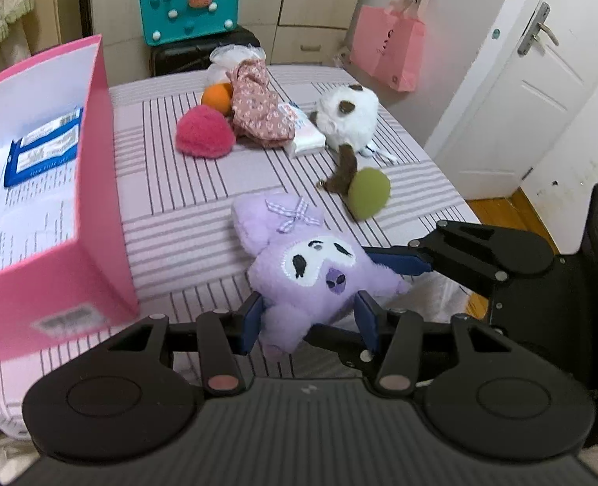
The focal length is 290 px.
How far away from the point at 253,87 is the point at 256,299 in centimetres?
22.4

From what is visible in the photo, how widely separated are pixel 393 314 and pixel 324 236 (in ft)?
0.24

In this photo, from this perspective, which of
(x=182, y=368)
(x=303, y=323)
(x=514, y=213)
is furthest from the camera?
(x=514, y=213)

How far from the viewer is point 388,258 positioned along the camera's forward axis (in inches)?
7.19

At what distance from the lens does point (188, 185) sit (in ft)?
0.85

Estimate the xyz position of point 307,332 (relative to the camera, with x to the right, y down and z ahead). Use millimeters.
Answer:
(4, 47, 150)

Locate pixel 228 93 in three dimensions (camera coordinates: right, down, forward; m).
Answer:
(-0.081, -0.168, 0.294)

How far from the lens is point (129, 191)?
24.0cm

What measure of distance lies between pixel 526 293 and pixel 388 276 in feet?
0.29

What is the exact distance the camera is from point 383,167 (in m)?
0.33

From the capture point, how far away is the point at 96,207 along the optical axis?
5.54 inches

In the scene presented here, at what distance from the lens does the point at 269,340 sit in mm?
142

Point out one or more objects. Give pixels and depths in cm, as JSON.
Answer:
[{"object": "pink box", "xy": [89, 238], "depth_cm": 11.3}, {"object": "green ball", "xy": [369, 191], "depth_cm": 25.7}, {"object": "white plush toy", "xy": [349, 115], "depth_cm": 28.2}, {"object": "purple plush toy", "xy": [304, 269], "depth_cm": 15.3}, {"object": "pink pompom", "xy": [204, 132], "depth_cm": 25.6}, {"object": "striped bed", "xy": [175, 191], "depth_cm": 25.2}]

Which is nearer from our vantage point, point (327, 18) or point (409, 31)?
point (409, 31)

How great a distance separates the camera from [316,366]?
198mm

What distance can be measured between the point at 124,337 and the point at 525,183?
75.15 inches

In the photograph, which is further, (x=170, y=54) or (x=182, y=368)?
(x=170, y=54)

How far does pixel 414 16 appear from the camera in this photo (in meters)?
0.69
